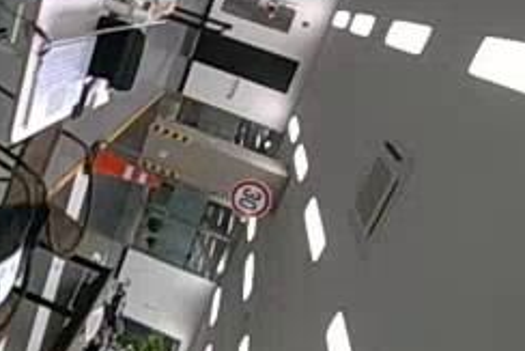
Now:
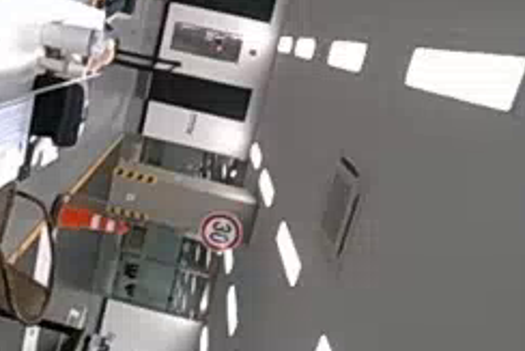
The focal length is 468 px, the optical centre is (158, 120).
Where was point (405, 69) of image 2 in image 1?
[471, 58]
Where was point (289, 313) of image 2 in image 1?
[308, 287]
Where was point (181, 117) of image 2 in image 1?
[223, 81]
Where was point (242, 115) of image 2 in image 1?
[285, 87]
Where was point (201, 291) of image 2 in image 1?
[219, 254]
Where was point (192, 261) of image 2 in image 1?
[214, 224]
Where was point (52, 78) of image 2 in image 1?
[115, 21]
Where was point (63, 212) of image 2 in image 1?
[99, 158]
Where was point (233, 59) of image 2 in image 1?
[284, 28]
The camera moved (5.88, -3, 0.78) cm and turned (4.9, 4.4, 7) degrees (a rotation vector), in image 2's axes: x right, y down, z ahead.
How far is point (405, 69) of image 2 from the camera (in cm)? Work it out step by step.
Same point in image 1: (471, 58)
Lens distortion: small
Corrected for the turn = (471, 58) rotated by (-4.9, -4.4, -7) degrees = (412, 67)
Shift in x = 412 - 405 = 7 px, too small to triangulate
Depth ≈ 351.5 cm
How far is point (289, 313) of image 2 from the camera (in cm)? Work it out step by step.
Same point in image 1: (308, 287)
Lens distortion: small
Corrected for the turn = (308, 287) rotated by (-4.9, -4.4, -7) degrees = (295, 311)
Shift in x = 295 - 289 = 6 px, too small to triangulate
Depth ≈ 492.4 cm
